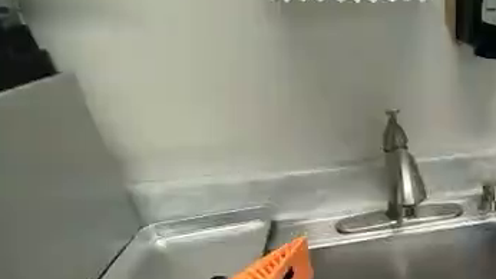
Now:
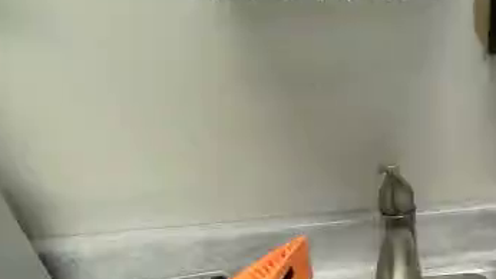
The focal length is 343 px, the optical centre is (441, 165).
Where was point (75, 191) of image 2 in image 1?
[149, 143]
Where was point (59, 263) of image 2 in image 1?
[136, 200]
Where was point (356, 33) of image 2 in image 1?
[362, 25]
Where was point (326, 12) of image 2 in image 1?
[341, 10]
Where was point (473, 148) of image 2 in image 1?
[447, 110]
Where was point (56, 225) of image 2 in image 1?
[133, 170]
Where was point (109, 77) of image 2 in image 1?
[184, 56]
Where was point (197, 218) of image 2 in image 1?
[241, 165]
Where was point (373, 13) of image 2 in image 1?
[374, 11]
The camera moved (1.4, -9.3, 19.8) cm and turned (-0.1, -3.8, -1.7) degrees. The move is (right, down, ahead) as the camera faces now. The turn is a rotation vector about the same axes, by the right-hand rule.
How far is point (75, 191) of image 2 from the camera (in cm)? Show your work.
In image 1: (149, 143)
Lens distortion: too large to triangulate
Estimated depth ≈ 47.3 cm
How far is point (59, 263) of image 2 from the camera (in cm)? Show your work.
In image 1: (136, 200)
Lens distortion: too large to triangulate
Estimated depth ≈ 47.3 cm
